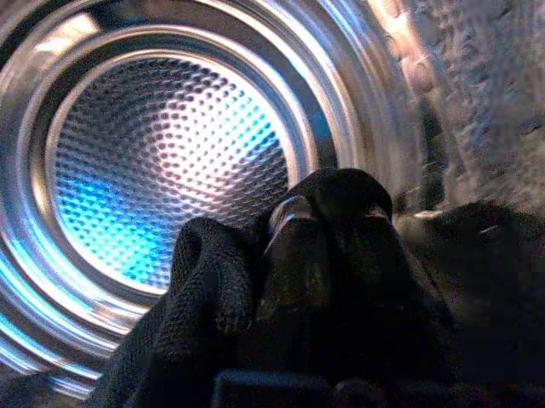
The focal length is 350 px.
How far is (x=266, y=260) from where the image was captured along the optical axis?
0.07 meters

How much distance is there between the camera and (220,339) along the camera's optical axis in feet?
0.20

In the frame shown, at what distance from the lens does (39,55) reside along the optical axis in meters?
0.38

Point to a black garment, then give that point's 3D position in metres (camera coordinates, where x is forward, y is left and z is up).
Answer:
[205, 290], at (0.066, 0.013, -0.017)

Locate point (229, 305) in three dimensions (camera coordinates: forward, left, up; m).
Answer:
(0.064, 0.008, -0.019)

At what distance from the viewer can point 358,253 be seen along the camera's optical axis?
0.07 metres

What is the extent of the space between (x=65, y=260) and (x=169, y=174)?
181 mm

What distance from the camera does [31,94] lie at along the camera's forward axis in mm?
400

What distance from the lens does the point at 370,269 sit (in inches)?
2.55

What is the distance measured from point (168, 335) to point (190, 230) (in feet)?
0.11

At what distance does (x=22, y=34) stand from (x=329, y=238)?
439 mm

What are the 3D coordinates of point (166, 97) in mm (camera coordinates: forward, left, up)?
(431, 132, 129)

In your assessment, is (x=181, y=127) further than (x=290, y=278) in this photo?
Yes

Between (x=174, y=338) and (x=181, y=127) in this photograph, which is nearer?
(x=174, y=338)

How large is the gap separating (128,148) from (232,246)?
1.324 ft

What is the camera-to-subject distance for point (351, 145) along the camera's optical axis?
36.9 cm

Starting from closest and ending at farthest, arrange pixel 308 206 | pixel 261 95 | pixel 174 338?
pixel 174 338, pixel 308 206, pixel 261 95

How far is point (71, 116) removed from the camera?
42.6cm

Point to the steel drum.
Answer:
[163, 170]
